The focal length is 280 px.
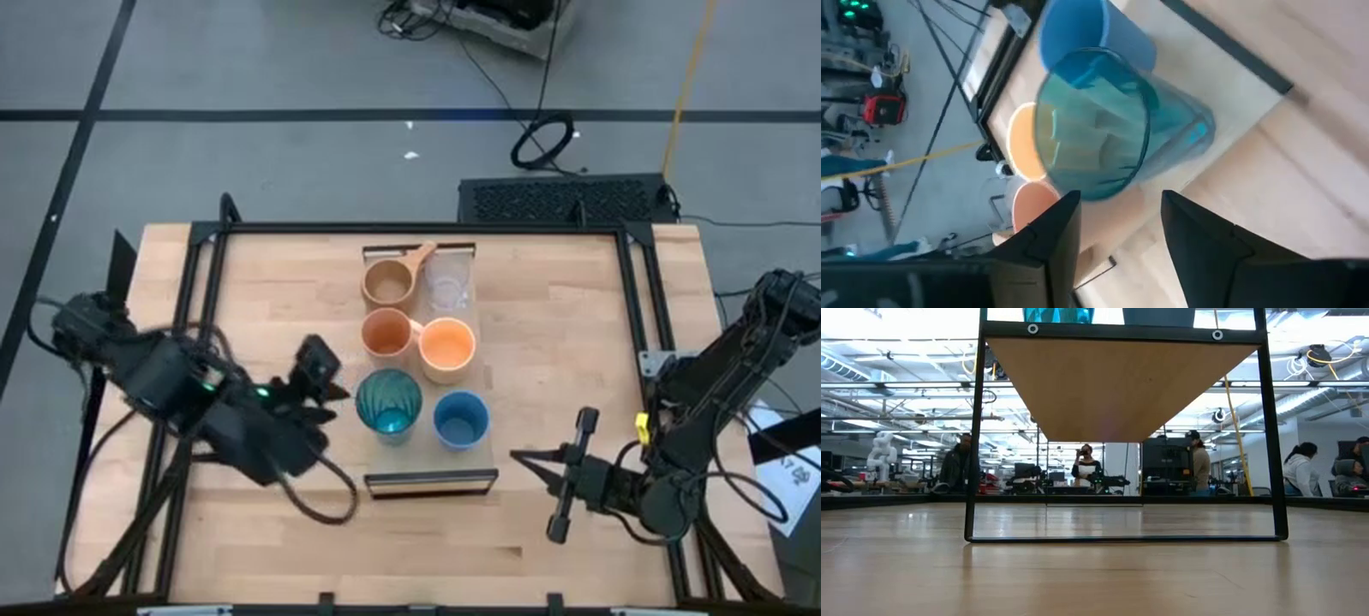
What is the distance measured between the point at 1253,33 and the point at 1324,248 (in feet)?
0.926

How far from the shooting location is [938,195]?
9.955 feet

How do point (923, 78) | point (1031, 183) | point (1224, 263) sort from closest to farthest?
point (1224, 263)
point (1031, 183)
point (923, 78)

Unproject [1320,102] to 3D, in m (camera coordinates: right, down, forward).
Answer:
(0.263, -0.064, 0.324)

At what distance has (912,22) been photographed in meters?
3.199

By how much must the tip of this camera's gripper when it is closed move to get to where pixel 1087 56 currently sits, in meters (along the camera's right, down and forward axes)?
(-0.016, -0.079, 0.056)

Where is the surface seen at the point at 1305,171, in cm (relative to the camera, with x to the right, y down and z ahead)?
(25.6, 1.8, 33.5)

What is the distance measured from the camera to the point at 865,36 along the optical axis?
358.4cm

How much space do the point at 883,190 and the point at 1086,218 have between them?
5205 millimetres

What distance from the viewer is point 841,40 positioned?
11.135ft

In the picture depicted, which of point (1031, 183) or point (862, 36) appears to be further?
point (862, 36)

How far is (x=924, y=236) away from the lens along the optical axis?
10.995 ft

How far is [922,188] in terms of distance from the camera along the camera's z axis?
3319 mm

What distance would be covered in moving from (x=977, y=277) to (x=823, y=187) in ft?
17.014

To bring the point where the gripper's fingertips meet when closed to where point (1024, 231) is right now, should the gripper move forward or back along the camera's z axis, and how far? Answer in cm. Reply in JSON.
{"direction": "back", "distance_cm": 3.8}

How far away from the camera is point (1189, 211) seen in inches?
3.32

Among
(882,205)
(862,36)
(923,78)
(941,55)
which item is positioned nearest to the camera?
(941,55)

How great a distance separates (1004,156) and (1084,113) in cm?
61.8

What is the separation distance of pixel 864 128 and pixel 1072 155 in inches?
191.37

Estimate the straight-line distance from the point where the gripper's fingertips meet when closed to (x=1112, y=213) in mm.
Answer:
167

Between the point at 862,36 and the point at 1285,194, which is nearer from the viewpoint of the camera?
the point at 1285,194

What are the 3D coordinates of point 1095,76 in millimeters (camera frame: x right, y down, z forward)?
(-1, -48, 166)

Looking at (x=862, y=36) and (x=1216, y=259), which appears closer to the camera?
(x=1216, y=259)

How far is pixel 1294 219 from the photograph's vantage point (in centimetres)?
34.5

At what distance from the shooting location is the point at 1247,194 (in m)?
0.379

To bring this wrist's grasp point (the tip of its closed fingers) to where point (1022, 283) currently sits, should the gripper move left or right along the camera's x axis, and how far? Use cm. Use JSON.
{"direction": "left", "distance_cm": 2.2}

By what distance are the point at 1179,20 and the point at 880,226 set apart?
5.320m
